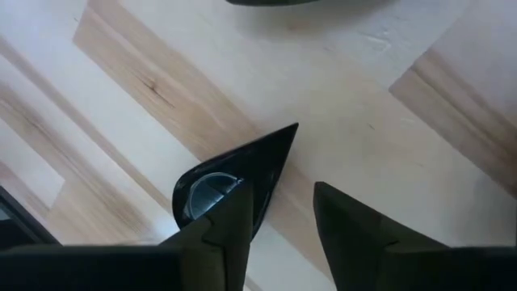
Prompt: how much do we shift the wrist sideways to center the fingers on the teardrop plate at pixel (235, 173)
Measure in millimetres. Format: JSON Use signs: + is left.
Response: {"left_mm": 22}

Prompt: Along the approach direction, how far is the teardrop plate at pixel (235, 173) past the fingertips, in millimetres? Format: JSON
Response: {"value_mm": 20}

